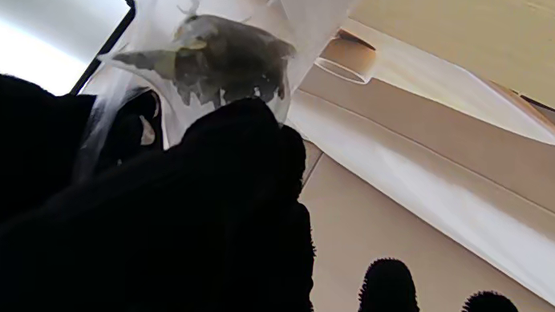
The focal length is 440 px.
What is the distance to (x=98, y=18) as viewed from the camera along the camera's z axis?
97.4cm

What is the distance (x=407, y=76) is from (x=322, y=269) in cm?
27.5

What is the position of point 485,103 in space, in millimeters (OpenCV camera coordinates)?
(229, -58, 530)

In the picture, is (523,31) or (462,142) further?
(462,142)

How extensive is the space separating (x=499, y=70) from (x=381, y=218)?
0.242m

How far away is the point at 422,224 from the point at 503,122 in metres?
0.154

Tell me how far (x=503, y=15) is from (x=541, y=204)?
229 mm

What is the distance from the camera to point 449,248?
566 millimetres

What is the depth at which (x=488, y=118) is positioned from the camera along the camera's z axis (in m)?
0.548

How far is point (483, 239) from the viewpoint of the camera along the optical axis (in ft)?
1.688

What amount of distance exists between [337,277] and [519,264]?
0.204 metres

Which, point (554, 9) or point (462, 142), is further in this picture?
point (462, 142)

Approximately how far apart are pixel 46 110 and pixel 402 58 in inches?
18.95

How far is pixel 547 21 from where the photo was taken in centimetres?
34.1

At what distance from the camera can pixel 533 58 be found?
0.394m

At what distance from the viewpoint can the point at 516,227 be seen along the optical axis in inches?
19.63

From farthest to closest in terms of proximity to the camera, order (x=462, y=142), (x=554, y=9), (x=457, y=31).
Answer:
(x=462, y=142) → (x=457, y=31) → (x=554, y=9)

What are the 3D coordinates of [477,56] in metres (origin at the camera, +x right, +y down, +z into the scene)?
(0.188, -0.095, 0.452)

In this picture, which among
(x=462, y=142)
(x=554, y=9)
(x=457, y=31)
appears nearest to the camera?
(x=554, y=9)

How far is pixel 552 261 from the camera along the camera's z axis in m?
0.478

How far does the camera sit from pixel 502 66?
1.432 ft

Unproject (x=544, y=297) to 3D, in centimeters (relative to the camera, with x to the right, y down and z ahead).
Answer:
(26.3, 14.2, 47.8)

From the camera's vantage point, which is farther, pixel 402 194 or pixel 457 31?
pixel 402 194
